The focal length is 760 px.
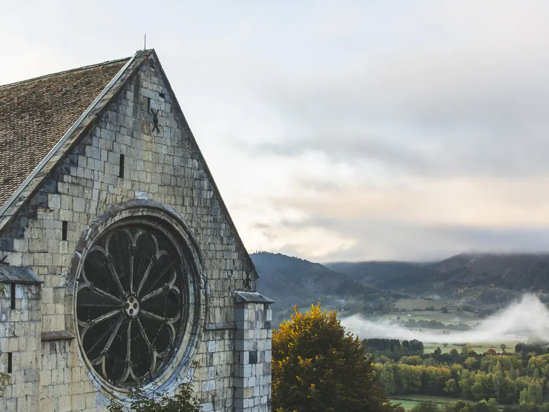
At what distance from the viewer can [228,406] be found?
19.9 metres

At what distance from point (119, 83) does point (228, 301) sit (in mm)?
6540

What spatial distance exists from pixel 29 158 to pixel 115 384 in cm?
539

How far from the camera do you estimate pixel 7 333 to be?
13888 millimetres

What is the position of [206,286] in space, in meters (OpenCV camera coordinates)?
(-1.75, 2.06, 19.37)

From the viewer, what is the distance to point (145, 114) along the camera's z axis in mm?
17982

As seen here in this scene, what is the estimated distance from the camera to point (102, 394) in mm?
16299

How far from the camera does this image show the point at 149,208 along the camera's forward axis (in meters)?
17.8

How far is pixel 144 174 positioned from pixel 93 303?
11.0 ft

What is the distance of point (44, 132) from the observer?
17.1m

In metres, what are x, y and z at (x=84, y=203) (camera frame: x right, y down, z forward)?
(-4.09, -0.04, 16.01)

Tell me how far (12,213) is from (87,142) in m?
2.62

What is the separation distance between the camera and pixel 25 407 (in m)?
14.4

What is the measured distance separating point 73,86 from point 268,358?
9040 mm

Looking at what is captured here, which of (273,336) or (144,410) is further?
(273,336)

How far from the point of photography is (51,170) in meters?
15.1

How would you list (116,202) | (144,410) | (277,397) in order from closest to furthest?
1. (144,410)
2. (116,202)
3. (277,397)

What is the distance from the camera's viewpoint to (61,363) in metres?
15.3

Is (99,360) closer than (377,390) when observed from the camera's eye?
Yes

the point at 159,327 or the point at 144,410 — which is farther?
the point at 159,327

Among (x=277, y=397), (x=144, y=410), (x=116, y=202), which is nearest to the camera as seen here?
(x=144, y=410)

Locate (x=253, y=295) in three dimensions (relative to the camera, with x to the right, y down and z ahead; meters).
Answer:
(-0.58, 2.42, 20.74)

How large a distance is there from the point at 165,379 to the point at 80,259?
4.14 m
